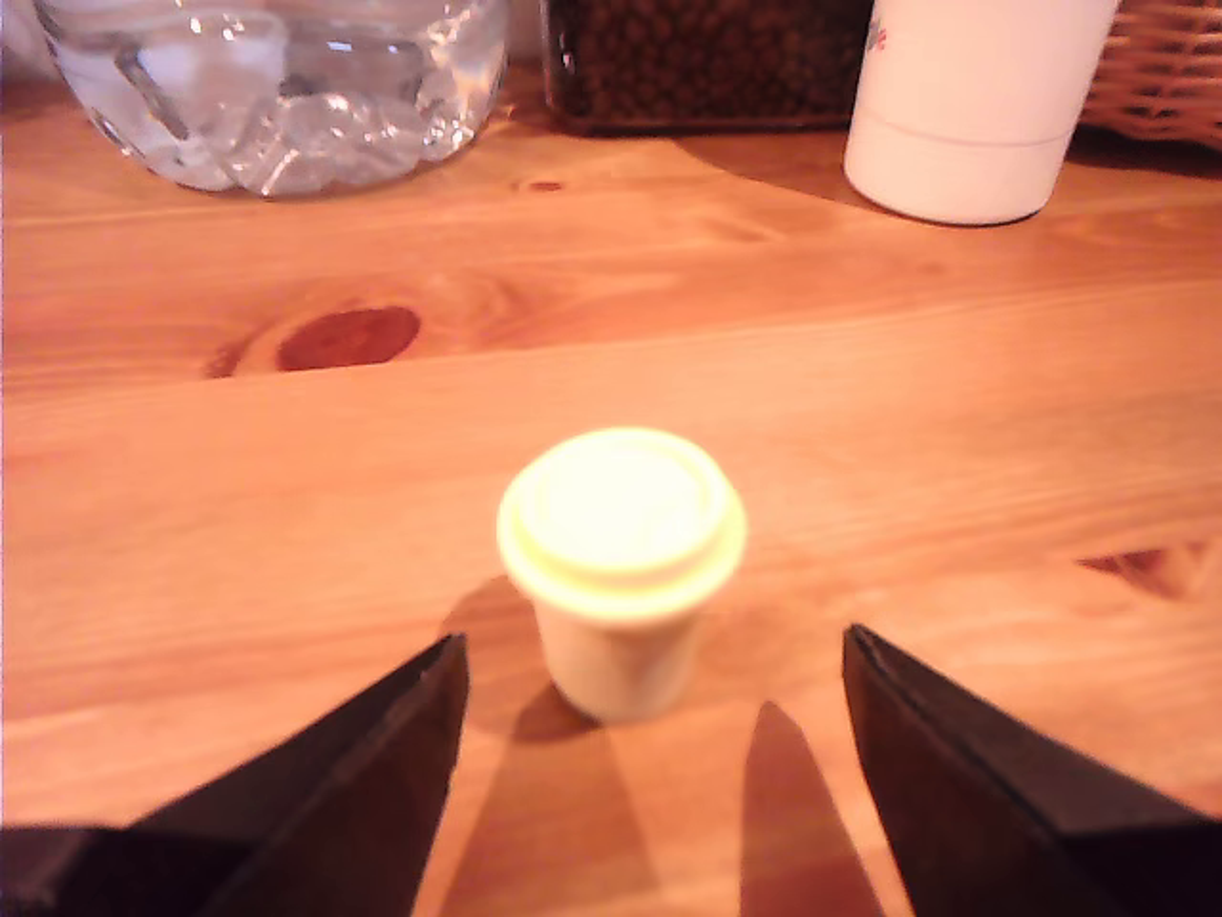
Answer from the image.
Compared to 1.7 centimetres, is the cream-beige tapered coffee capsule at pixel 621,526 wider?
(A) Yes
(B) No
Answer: A
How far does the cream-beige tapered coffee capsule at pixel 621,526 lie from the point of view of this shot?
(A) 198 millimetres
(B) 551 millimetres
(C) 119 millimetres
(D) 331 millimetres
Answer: C
